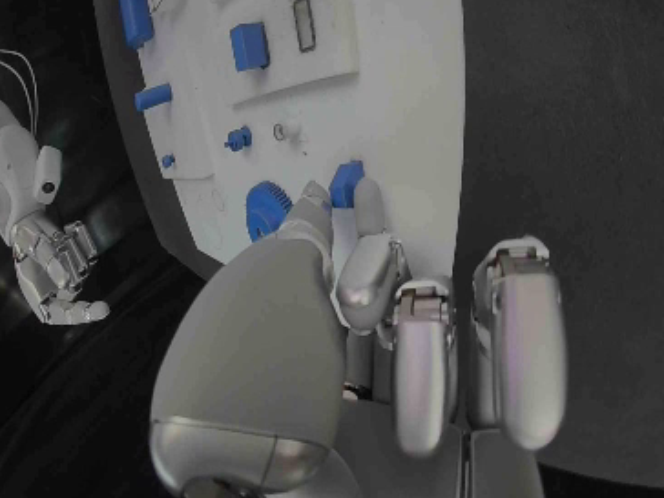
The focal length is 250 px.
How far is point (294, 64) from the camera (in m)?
0.125
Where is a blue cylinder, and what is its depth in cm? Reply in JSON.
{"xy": [139, 30], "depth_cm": 17.9}
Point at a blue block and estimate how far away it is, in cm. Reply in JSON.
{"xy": [249, 39], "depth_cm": 11.8}
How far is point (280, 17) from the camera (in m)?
0.115
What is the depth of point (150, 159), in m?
0.369
